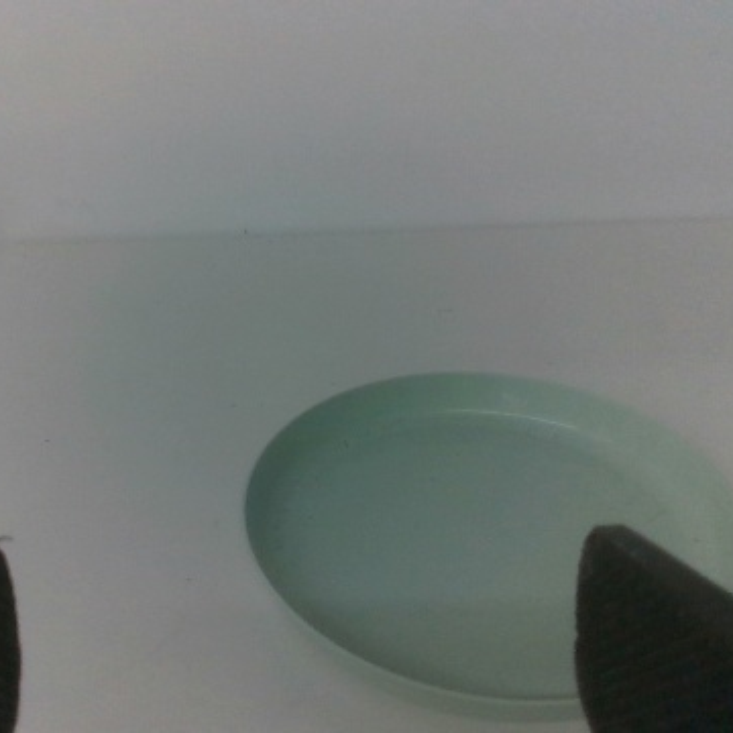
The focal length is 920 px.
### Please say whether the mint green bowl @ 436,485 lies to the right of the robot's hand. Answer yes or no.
yes

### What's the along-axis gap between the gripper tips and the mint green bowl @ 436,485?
about 25.2 cm

